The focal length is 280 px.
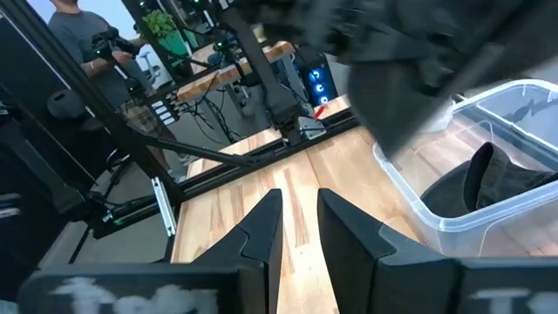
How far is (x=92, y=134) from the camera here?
320.0cm

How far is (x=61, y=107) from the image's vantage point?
2897 millimetres

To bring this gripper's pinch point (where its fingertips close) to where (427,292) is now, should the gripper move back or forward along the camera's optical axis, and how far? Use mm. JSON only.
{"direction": "back", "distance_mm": 65}

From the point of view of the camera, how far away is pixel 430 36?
0.488 ft

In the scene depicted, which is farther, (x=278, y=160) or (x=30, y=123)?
(x=30, y=123)

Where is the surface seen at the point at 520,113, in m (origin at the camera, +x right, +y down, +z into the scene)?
(0.383, -0.067, 0.441)

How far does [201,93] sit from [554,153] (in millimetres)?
1634

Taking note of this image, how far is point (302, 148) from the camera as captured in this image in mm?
763

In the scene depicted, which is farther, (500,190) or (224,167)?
(224,167)

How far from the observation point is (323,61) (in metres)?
2.298

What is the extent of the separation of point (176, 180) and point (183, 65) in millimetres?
1281

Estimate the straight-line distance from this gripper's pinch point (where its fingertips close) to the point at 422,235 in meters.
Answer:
0.422

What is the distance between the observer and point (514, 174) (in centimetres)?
43.0

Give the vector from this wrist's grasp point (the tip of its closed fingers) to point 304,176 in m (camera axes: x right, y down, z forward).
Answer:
(0.055, 0.030, 0.572)

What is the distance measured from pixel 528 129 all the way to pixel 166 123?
6.098 feet

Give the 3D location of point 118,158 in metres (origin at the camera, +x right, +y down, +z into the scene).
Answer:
(-1.902, 0.021, 3.369)

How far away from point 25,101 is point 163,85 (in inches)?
74.13

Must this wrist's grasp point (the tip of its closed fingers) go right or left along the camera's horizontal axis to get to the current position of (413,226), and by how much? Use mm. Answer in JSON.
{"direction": "right", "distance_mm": 218}

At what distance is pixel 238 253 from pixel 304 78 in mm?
2328

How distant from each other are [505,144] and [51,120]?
12.123 ft

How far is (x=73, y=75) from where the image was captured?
57.6 centimetres

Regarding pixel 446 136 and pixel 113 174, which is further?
pixel 113 174

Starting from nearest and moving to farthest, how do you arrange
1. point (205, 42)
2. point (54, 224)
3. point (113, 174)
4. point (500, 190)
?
point (500, 190) → point (205, 42) → point (54, 224) → point (113, 174)

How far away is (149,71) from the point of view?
73.93 inches

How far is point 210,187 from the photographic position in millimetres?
790

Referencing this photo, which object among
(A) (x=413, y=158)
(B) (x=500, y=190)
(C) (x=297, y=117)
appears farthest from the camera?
(C) (x=297, y=117)

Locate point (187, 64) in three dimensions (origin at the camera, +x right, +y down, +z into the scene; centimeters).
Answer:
(-59.2, -60.1, 185.5)
